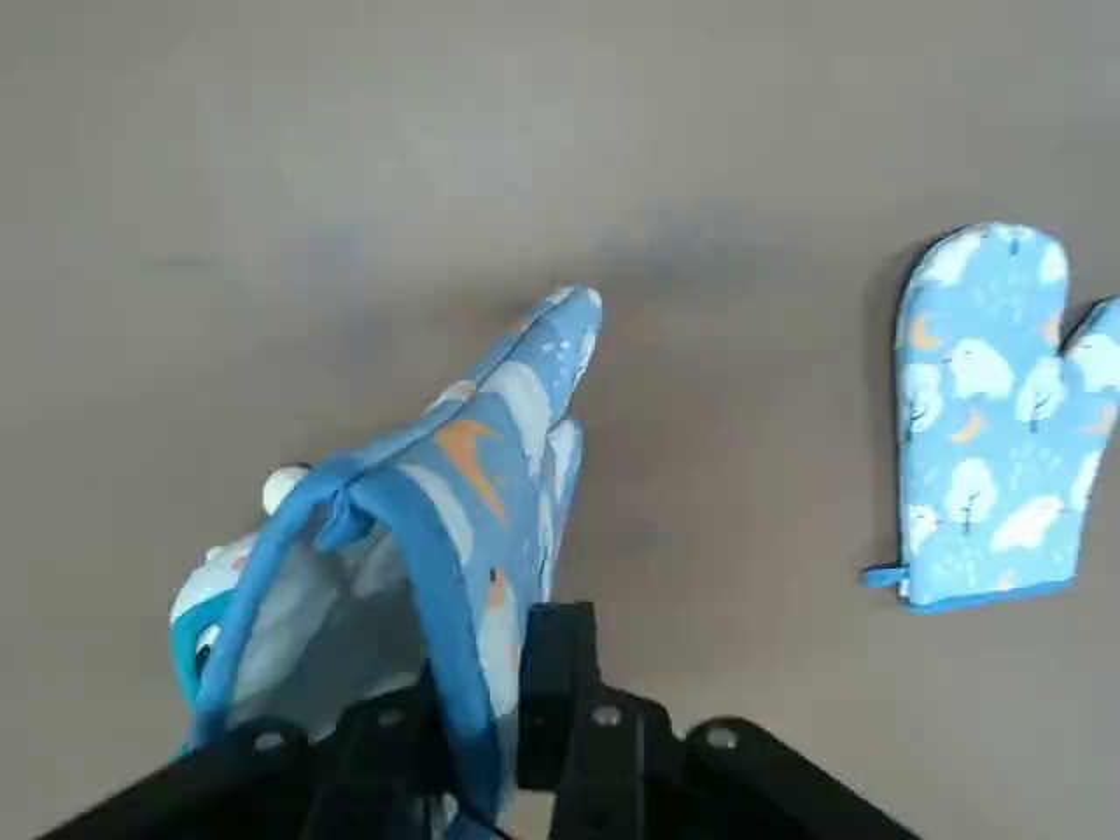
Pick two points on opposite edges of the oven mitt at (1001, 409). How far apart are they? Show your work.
True size ≈ 25.7 cm
Opposite edges: (977, 603), (1024, 228)
Size in the image = √((1024 − 977)² + (603 − 228)²) = 378 px
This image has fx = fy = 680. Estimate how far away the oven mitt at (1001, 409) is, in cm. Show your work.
Distance = focal length × true size / size in the image = 680 × 25.7 / 378 = 46.2 cm
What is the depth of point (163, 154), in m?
0.36
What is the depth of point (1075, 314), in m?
0.44
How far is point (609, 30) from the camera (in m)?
0.36
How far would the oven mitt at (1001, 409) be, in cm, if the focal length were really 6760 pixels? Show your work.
Distance = focal length × true size / size in the image = 6760 × 25.7 / 378 = 459.6 cm
